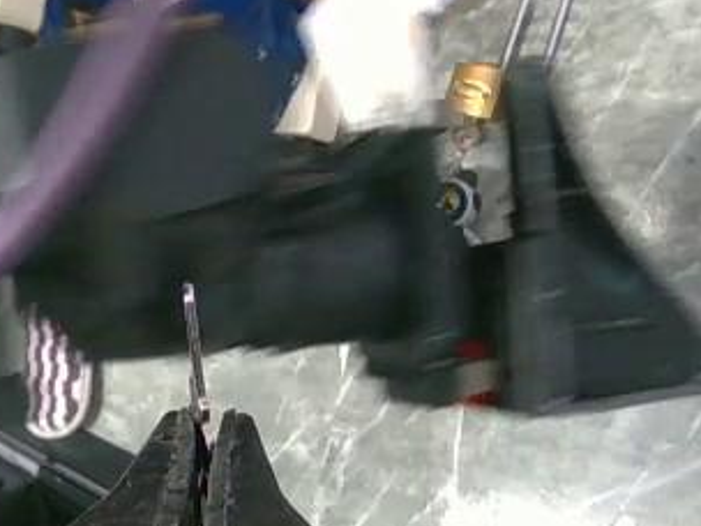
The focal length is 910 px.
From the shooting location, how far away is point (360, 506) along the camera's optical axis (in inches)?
19.79

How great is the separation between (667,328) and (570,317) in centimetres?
4.3

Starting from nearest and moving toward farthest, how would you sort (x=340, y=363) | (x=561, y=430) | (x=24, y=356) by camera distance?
(x=24, y=356) < (x=561, y=430) < (x=340, y=363)

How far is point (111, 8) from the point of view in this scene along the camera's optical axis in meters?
0.552

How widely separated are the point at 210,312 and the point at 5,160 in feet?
0.284

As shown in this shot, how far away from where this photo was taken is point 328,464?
52.0 cm

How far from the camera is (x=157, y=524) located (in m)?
0.092

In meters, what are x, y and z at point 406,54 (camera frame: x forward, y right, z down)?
(0.287, 0.016, -0.064)

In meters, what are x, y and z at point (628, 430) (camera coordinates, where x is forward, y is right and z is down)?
(0.423, 0.124, 0.076)

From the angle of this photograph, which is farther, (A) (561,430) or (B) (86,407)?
(B) (86,407)

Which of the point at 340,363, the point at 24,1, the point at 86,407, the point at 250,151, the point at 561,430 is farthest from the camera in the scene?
the point at 86,407

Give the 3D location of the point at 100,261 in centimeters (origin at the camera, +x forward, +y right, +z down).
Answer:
(21.1, -6.0, 0.0)

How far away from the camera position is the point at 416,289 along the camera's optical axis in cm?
28.0

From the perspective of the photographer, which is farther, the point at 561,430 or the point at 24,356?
the point at 561,430

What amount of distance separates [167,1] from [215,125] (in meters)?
0.033

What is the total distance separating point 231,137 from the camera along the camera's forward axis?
0.646 feet

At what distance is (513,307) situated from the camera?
0.261 metres

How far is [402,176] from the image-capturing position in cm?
28.1

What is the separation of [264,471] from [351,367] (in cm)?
40.7

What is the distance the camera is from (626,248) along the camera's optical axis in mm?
282

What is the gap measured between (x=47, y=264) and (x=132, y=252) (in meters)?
0.028

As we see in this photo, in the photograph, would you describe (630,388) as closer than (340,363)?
Yes

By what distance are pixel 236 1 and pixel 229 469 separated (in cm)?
46.8
